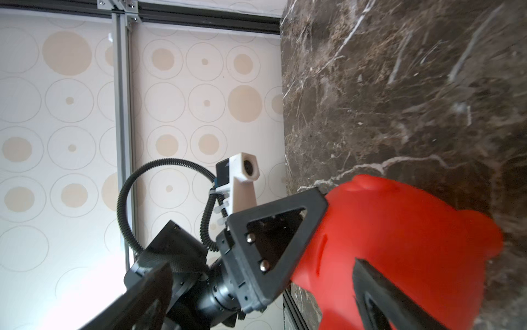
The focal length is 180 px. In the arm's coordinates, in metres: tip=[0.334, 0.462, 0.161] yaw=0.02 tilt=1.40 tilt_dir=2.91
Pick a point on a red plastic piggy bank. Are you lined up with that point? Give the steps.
Red plastic piggy bank: pixel (429, 244)
Where the gripper would land if lowered straight down: (357, 256)
Offset right in the image ≈ 0.010 m
Offset up in the image ≈ 0.011 m
Image right, in the arm's axes = (cos(yaw), sin(yaw)) = (cos(0.02), sin(0.02)) = (1.000, 0.020)
Image up, in the arm's axes = (-sin(yaw), cos(yaw)) = (-0.020, 1.000)
Move = offset right × image right + offset up × image up = 0.010 × (1.000, 0.020) + 0.011 × (-0.020, 1.000) = (0.010, 0.011) m
Target = tip + move = (0.334, 0.462) + (0.010, 0.011) = (0.344, 0.473) m
Length of the move = √(0.010² + 0.011²) = 0.015 m
Lined up (within 0.02 m)? 0.015 < 0.02, so yes
